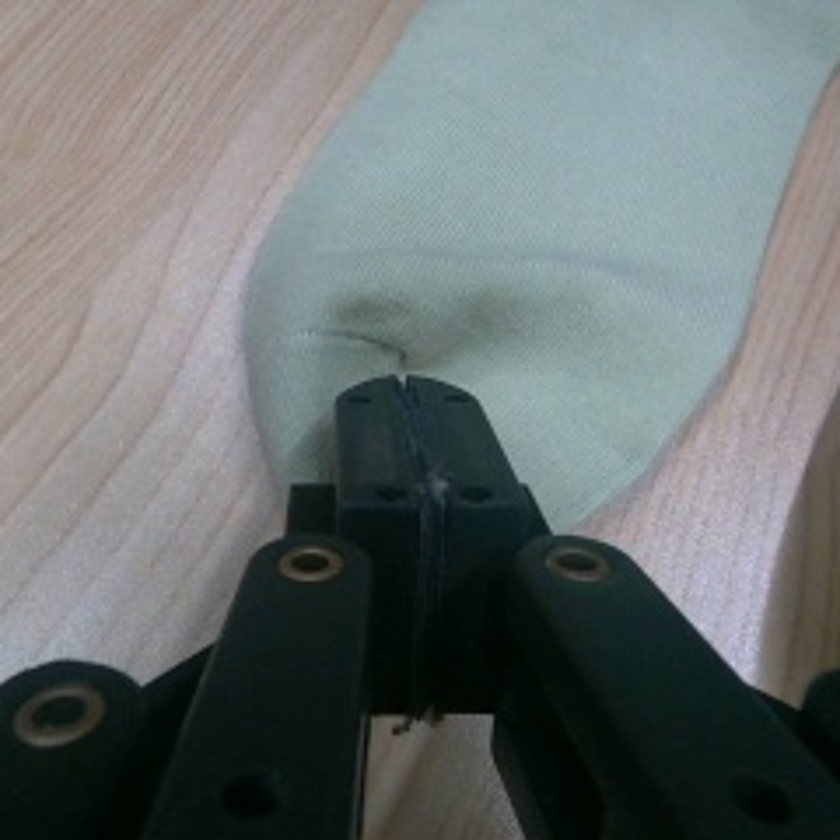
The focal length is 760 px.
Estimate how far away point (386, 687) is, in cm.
7.7
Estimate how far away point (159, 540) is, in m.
0.112
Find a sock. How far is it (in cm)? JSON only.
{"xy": [512, 250], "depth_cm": 11.4}
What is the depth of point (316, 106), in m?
0.148
